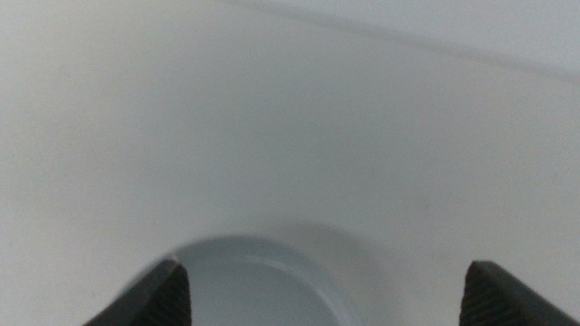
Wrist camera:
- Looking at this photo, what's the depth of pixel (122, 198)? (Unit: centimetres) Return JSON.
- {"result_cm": 42.3}
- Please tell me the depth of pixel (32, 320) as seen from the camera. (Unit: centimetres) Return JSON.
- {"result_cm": 38.7}
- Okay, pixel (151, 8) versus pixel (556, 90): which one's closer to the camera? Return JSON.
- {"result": "pixel (556, 90)"}
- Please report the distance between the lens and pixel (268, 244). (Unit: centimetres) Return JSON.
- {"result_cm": 38.1}
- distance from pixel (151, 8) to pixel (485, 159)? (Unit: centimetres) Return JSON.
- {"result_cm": 33.2}
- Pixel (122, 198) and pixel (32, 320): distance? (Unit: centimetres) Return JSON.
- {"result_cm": 10.6}
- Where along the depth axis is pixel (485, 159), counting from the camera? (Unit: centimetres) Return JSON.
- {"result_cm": 39.8}
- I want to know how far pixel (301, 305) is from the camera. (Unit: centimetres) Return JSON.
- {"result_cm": 36.5}
